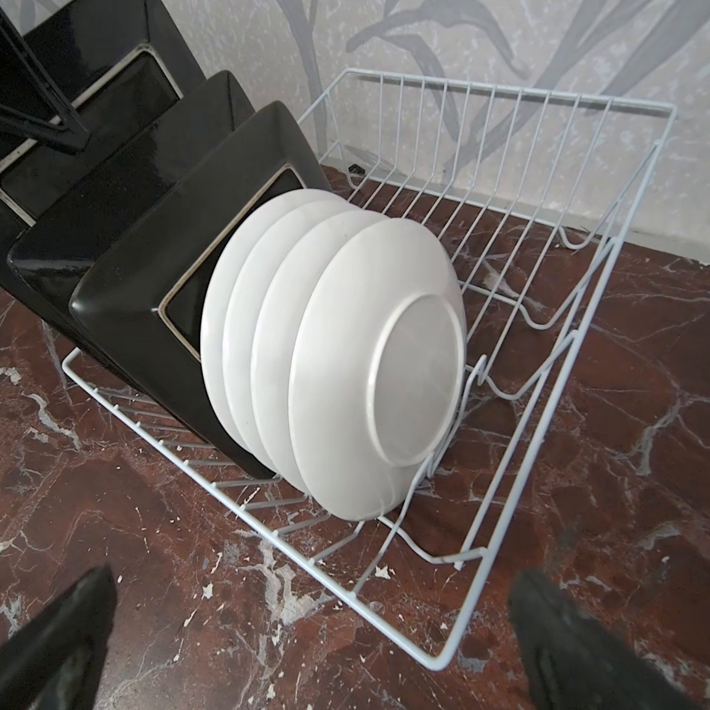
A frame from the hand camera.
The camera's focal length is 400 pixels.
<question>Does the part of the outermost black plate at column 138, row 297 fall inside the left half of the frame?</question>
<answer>yes</answer>
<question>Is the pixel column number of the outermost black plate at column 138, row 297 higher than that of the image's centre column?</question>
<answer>no</answer>
